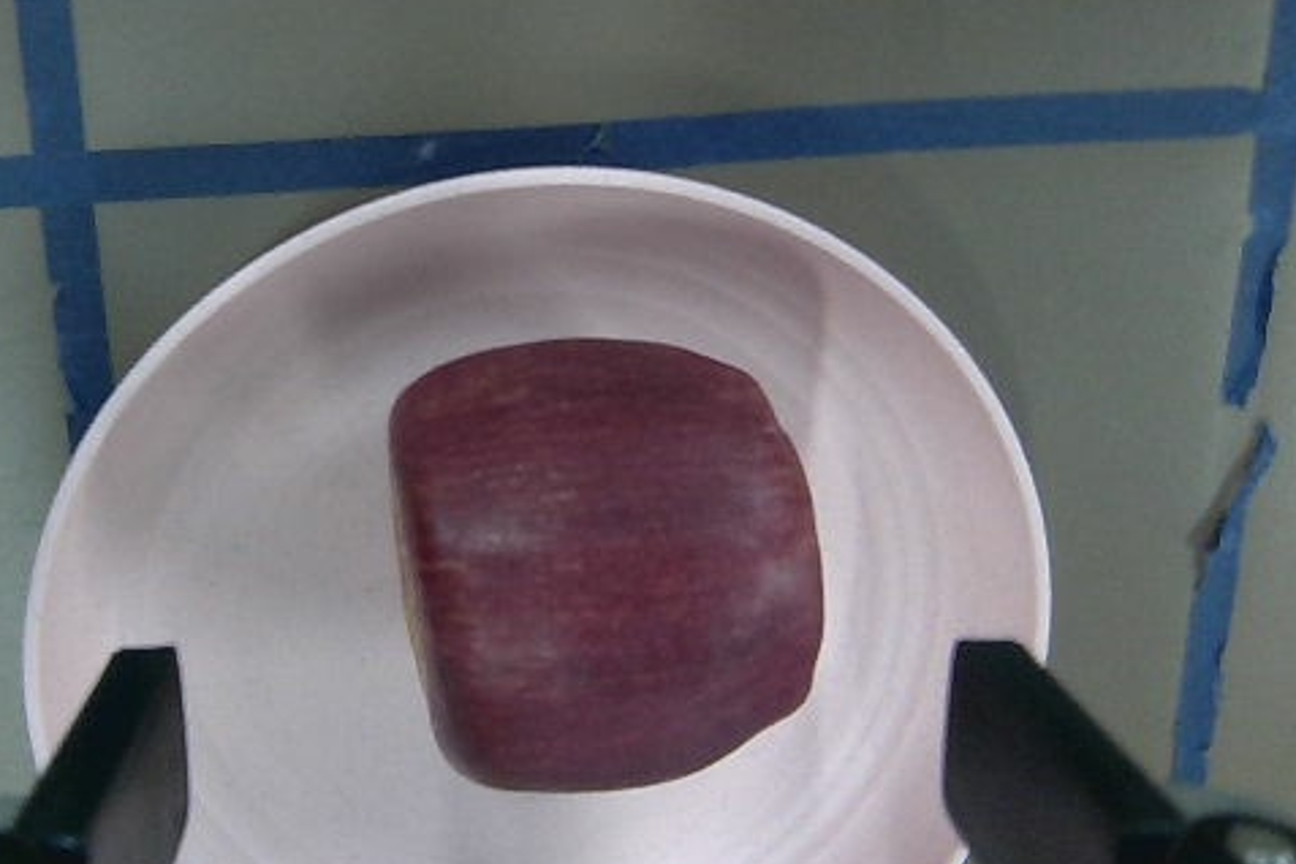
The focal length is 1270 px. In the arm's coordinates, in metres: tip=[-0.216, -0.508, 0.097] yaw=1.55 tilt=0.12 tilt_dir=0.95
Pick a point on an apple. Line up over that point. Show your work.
Apple: at (604, 563)
Going straight down, the gripper lands at: (536, 594)
Gap right in the image ~ 0.010 m
Gap up in the image ~ 0.004 m
Image right, in the arm's axes = (cos(yaw), sin(yaw)) = (cos(1.55), sin(1.55)) = (0.021, 1.000)
Image up, in the arm's axes = (-sin(yaw), cos(yaw)) = (-1.000, 0.021)
Move = gap right * image right + gap up * image up = 0.010 * (0.021, 1.000) + 0.004 * (-1.000, 0.021) = (-0.004, 0.010) m
Goal = tip + move = (-0.216, -0.508) + (-0.004, 0.010) = (-0.220, -0.498) m
Distance to move = sqrt((-0.004)**2 + 0.010**2) = 0.011 m
Lined up before moving (within 0.02 m)? 0.011 < 0.02, so yes
